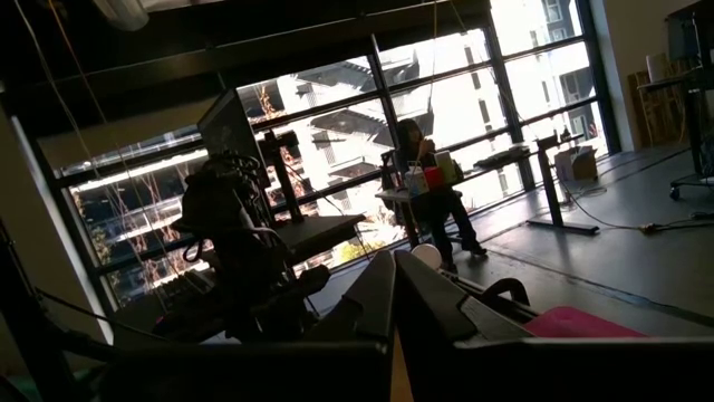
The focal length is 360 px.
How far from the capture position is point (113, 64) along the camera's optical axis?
3.129 m

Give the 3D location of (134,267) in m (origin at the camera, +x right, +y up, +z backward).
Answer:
(-2.167, -0.620, -3.375)

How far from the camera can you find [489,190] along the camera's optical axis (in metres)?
4.308

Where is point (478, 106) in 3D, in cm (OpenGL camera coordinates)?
(138.1, 115.3, -438.5)

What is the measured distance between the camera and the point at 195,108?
11.289ft

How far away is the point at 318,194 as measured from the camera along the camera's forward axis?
369.7 centimetres

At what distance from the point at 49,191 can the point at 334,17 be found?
307.9 centimetres

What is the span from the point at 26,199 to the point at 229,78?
1.953m

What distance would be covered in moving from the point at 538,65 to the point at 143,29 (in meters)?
4.454

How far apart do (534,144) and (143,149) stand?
344.6cm

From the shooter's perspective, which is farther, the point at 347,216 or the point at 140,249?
the point at 140,249

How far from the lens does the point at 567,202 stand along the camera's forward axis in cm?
374.1

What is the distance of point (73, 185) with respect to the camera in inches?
125.91

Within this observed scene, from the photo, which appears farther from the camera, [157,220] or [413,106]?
[413,106]

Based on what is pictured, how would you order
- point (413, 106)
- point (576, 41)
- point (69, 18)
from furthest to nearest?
point (576, 41) → point (413, 106) → point (69, 18)

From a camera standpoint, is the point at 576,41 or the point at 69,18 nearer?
the point at 69,18

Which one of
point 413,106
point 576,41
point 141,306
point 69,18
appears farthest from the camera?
point 576,41

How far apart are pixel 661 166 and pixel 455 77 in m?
2.442

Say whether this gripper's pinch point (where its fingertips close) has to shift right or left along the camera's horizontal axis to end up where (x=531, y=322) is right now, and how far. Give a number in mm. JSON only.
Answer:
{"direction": "right", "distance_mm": 220}

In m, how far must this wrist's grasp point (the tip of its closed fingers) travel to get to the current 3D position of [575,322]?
0.484

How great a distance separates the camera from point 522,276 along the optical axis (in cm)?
260.7

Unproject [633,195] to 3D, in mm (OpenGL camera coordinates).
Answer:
(2521, 52, -3359)

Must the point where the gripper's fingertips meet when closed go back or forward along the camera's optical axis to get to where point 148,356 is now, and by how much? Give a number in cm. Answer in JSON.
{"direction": "back", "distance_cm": 7.6}

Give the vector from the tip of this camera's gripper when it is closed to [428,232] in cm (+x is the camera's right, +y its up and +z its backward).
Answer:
(58.7, -27.0, -324.1)

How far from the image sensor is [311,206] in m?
3.687

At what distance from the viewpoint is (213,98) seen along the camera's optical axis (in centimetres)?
348.4

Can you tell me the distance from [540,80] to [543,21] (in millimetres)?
764
